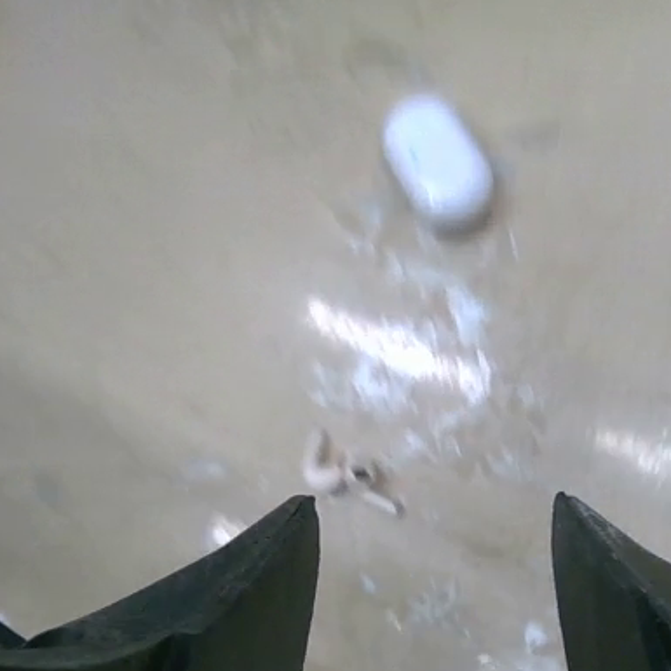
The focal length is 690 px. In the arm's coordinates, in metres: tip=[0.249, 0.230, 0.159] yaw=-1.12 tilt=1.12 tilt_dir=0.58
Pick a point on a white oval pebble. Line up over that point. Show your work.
White oval pebble: pixel (438, 161)
Spot straight below the gripper: (532, 546)
Error right in the picture ≈ -0.032 m
Error up in the picture ≈ 0.169 m
Picture right, in the arm's axes = (cos(yaw), sin(yaw)) = (cos(-1.12), sin(-1.12)) = (0.436, -0.900)
Picture up, in the arm's axes = (-sin(yaw), cos(yaw)) = (0.900, 0.436)
Move = error right * picture right + error up * picture up = -0.032 * (0.436, -0.900) + 0.169 * (0.900, 0.436) = (0.138, 0.102) m
Target = tip + move = (0.249, 0.230) + (0.138, 0.102) = (0.387, 0.332) m
Length of the move = sqrt(0.138^2 + 0.102^2) = 0.172 m
Lined up before the move (within 0.02 m)? 0.172 >= 0.02, so no
